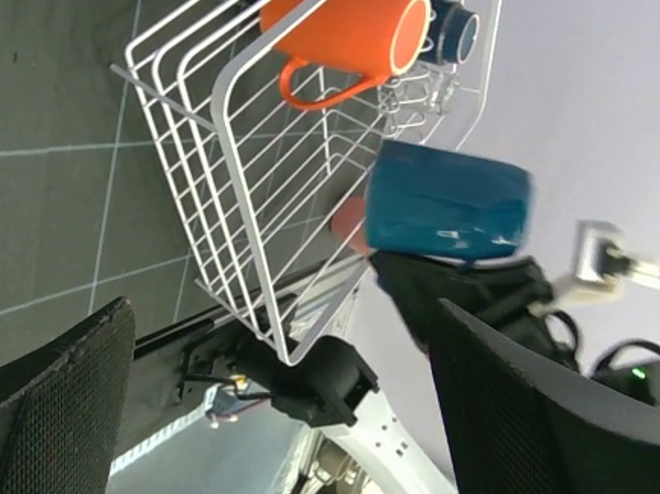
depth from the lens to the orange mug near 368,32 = 401 mm.
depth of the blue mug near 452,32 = 582 mm.
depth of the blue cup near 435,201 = 417 mm.
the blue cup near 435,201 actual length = 108 mm.
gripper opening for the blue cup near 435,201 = 74 mm.
